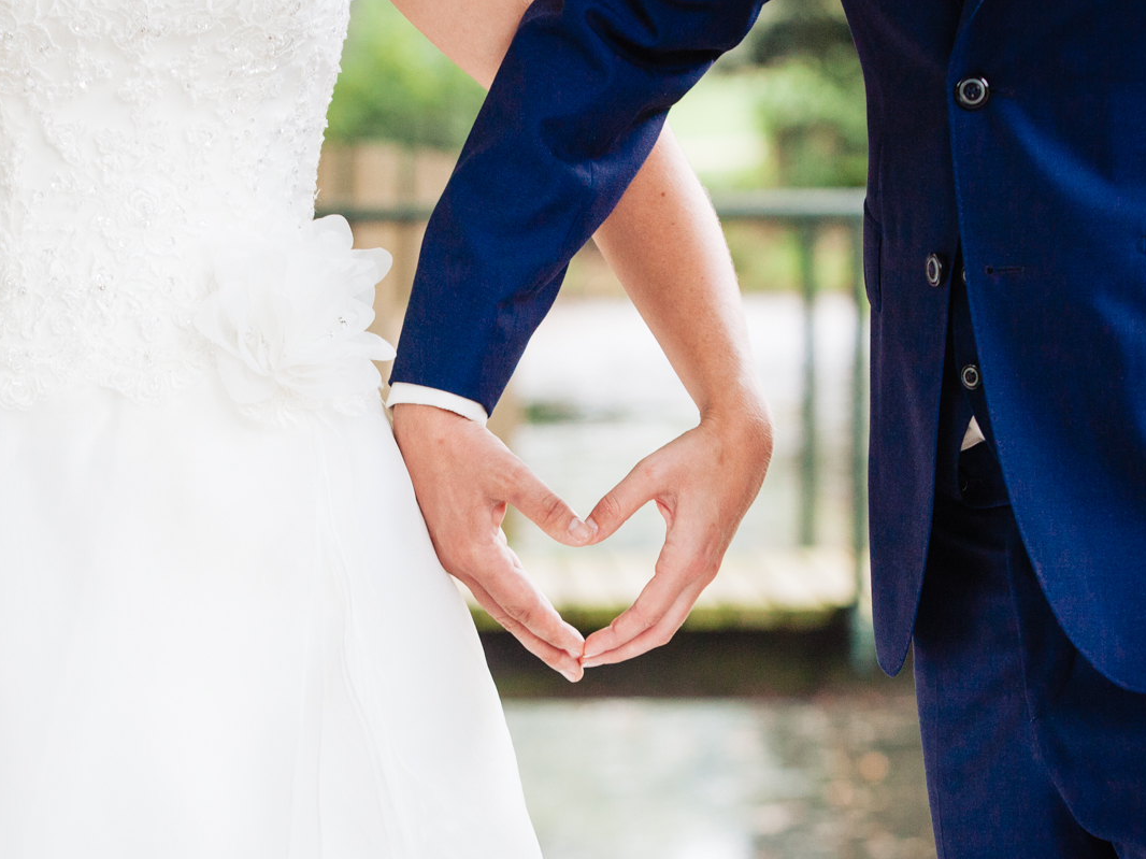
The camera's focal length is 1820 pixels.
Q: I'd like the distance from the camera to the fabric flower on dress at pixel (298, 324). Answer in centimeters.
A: 128.5 cm or so.
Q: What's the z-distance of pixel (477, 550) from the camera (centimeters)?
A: Depth: 135.7 cm.
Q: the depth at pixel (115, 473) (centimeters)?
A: 125.7 cm.
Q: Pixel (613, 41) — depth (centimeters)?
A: About 141.6 cm from the camera.
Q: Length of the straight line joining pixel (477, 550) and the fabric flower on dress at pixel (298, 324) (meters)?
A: That's roughly 0.220 m.
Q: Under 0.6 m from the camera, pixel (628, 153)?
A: no
